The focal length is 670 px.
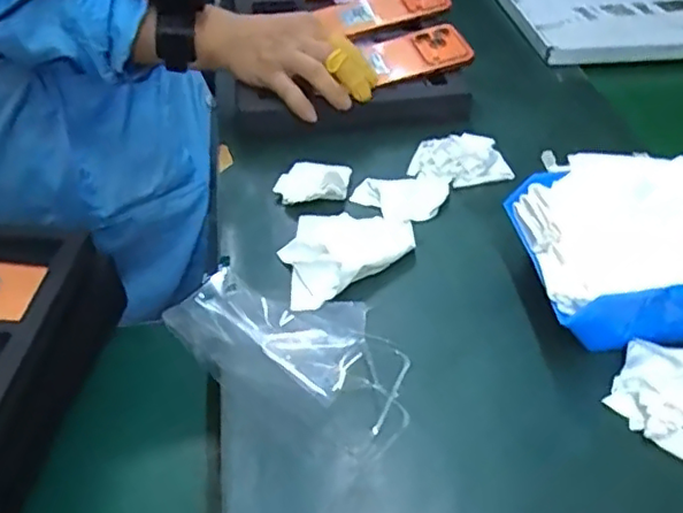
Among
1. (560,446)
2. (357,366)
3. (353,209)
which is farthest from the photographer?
(353,209)

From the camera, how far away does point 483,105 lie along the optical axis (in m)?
0.630

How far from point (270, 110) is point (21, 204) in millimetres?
356

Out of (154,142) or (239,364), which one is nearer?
(239,364)

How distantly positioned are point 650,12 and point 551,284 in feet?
1.613

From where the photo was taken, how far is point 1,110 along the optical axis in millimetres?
735

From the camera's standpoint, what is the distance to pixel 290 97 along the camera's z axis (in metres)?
0.597

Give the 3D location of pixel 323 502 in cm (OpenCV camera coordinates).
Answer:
(-1.0, 13.9, 37.6)

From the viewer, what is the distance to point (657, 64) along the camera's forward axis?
0.722 m

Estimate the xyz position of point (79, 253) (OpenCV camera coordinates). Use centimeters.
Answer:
(-24.7, -0.3, 62.8)

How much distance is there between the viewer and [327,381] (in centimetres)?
43.4

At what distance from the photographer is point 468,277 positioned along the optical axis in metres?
0.501

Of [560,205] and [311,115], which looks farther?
[311,115]

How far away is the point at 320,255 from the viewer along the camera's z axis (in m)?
0.483

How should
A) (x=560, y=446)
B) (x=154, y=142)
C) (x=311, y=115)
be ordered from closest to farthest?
(x=560, y=446)
(x=311, y=115)
(x=154, y=142)

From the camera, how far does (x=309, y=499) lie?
1.238ft

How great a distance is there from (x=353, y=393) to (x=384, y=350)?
3.9 cm

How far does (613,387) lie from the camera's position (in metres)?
0.415

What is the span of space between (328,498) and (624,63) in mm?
573

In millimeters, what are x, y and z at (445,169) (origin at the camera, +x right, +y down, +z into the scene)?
(90, -75, 573)

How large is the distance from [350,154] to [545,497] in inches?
13.35

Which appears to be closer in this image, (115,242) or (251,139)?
(251,139)

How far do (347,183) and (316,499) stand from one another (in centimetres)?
27.1
